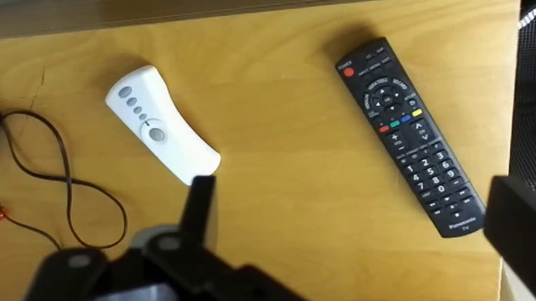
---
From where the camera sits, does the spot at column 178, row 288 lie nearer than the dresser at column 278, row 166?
Yes
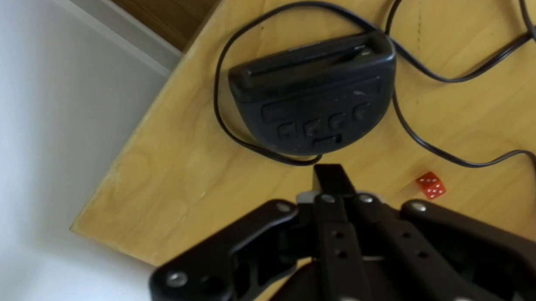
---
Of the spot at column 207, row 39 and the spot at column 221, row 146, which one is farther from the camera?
The spot at column 221, row 146
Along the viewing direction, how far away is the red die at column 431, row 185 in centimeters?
25.8 centimetres
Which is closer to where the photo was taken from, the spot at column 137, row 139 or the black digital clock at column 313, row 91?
The black digital clock at column 313, row 91
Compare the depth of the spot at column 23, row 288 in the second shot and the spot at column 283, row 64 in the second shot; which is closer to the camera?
The spot at column 283, row 64 in the second shot
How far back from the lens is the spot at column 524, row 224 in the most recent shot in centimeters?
31.1 centimetres
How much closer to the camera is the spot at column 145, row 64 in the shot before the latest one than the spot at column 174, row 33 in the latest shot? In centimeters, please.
42.6 centimetres
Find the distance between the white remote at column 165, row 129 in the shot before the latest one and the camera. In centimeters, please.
49.0 centimetres
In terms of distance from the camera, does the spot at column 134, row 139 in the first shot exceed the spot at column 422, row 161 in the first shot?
Yes
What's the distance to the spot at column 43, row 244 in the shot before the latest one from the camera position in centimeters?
64.4 centimetres
